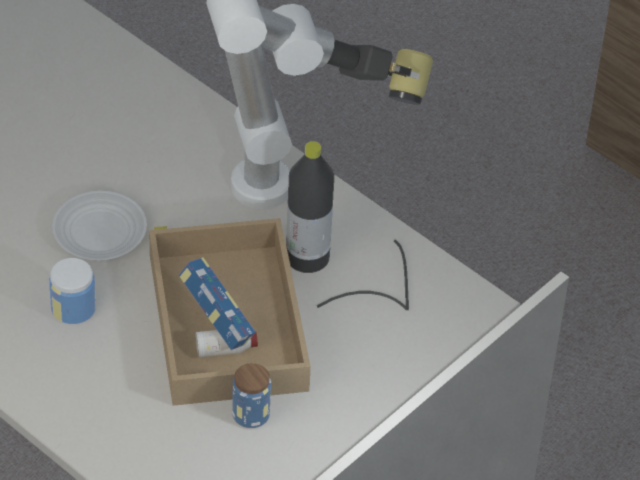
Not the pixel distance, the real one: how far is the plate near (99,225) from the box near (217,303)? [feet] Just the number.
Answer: 1.3
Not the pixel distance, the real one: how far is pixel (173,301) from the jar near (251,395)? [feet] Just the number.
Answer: 1.2
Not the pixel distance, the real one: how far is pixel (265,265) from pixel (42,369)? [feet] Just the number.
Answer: 1.6
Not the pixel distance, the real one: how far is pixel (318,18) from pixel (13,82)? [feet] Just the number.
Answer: 5.3
